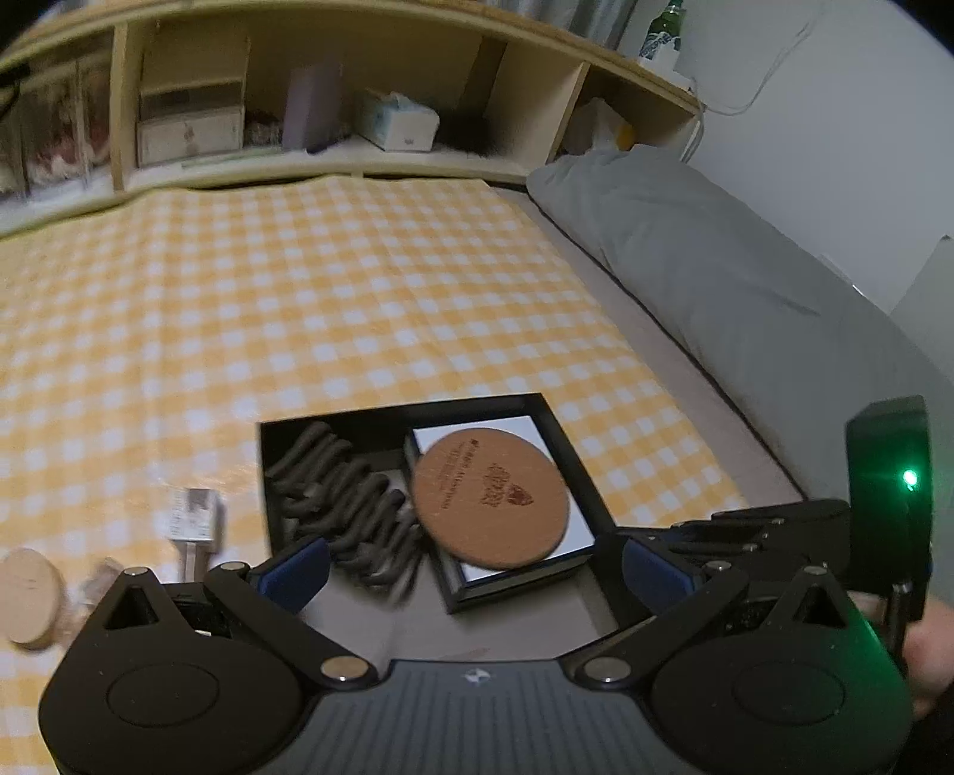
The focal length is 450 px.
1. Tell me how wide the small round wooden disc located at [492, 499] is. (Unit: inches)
3.8 in.
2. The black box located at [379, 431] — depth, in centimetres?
28.3 cm.
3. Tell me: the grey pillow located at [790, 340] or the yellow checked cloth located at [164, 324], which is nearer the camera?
The yellow checked cloth.
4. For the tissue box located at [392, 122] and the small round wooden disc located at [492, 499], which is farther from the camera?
The tissue box.
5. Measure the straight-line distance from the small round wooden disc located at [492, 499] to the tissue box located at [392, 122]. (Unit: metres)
0.634 m.
